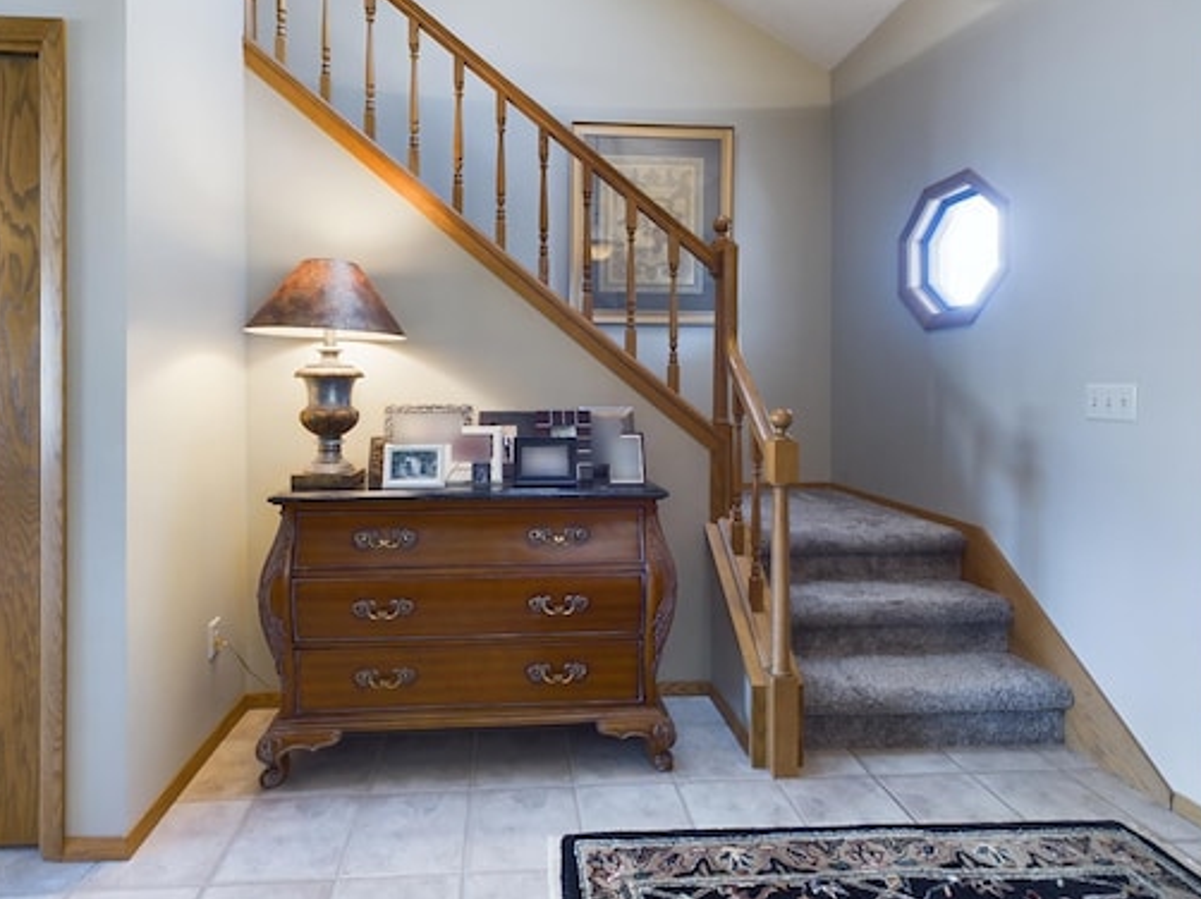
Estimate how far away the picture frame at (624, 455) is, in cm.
229.7
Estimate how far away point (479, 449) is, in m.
2.247
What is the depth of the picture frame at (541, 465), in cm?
221.3
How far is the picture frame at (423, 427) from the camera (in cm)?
235.4
